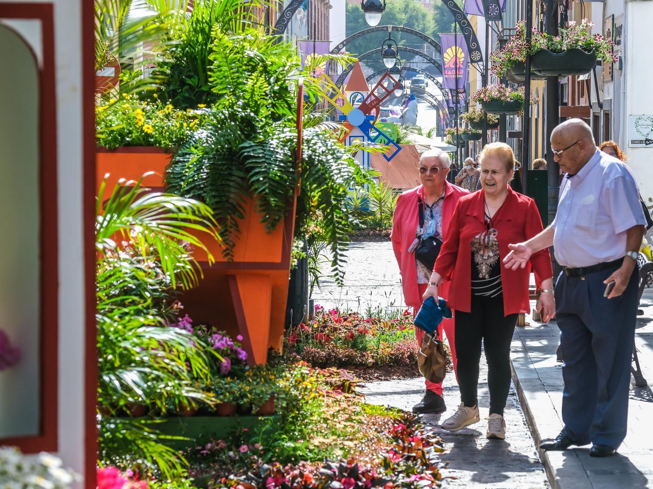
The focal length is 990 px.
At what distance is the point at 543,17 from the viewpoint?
2210cm

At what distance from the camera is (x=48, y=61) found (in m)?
2.48

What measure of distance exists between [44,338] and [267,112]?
3397 millimetres

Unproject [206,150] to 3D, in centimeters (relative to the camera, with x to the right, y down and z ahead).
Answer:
(-66, -52, 542)

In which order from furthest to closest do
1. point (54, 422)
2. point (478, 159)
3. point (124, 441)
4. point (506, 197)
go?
point (478, 159) > point (506, 197) > point (124, 441) > point (54, 422)

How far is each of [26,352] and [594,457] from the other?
11.8 ft

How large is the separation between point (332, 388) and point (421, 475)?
1.63 meters

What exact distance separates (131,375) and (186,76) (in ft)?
10.6

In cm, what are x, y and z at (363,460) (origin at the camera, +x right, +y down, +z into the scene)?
(19, 109, 500)

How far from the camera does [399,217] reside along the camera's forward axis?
6.89 metres

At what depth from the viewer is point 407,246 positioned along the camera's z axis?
6.75 metres

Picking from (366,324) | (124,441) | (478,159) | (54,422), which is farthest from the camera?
(478,159)

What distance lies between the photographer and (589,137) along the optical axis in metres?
5.20

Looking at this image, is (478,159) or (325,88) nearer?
(325,88)

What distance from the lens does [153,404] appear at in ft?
16.8

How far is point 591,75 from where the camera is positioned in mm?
21762

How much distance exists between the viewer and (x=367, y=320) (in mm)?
9534

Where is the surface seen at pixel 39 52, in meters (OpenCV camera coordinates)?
(-0.71, -0.48, 2.47)

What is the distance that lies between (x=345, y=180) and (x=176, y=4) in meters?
3.62

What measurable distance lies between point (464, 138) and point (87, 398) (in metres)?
39.8

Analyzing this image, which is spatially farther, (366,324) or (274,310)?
(366,324)

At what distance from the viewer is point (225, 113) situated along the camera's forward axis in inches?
219

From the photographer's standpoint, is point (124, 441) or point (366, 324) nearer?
point (124, 441)
